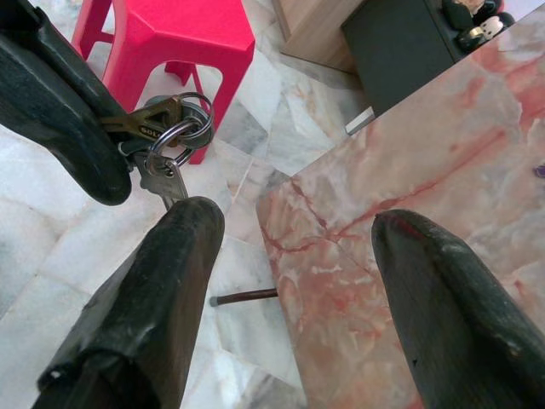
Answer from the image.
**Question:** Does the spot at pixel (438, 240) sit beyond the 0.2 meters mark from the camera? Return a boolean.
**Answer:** false

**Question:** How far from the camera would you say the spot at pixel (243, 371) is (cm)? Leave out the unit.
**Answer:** 86.2

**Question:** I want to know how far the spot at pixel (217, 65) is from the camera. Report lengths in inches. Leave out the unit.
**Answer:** 27.4

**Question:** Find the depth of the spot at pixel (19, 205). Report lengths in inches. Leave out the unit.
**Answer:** 29.0

